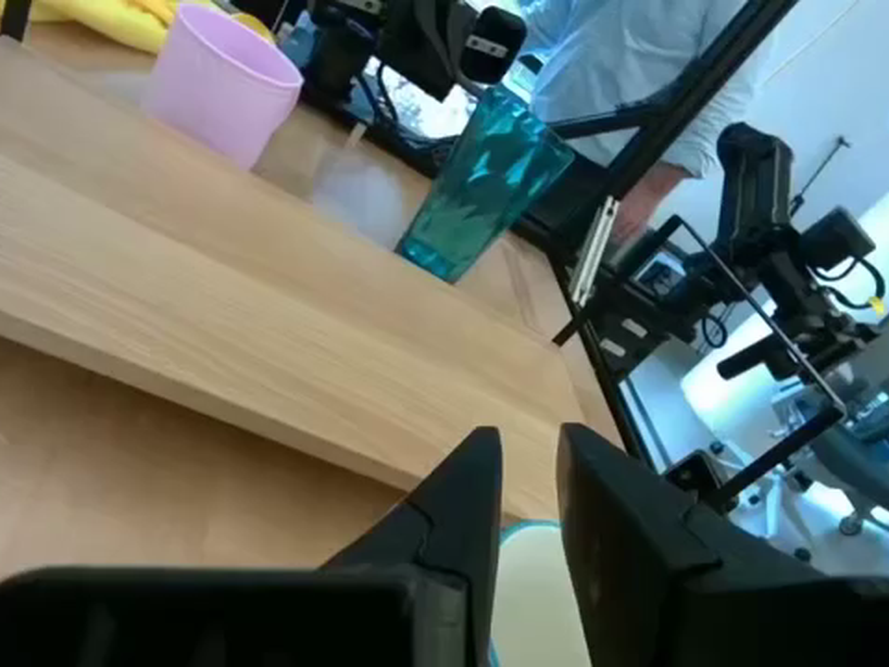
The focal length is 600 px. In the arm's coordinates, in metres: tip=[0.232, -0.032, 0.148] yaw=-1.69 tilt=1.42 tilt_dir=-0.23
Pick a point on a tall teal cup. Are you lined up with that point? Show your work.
Tall teal cup: at (508, 160)
Where the gripper would land if lowered straight down: below the picture
Offset right in the picture: about 0.046 m
Offset up in the picture: about 0.397 m
Picture right, in the arm's axes = (cos(yaw), sin(yaw)) = (cos(-1.69), sin(-1.69)) = (-0.119, -0.993)
Picture up, in the arm's axes = (-sin(yaw), cos(yaw)) = (0.993, -0.119)
Move = offset right * picture right + offset up * picture up = 0.046 * (-0.119, -0.993) + 0.397 * (0.993, -0.119) = (0.389, -0.093) m
Goal = tip + move = (0.232, -0.032) + (0.389, -0.093) = (0.621, -0.125) m
Distance to move = sqrt(0.389^2 + (-0.093)^2) = 0.400 m
Lined up (within 0.02 m)? 0.400 >= 0.02, so no
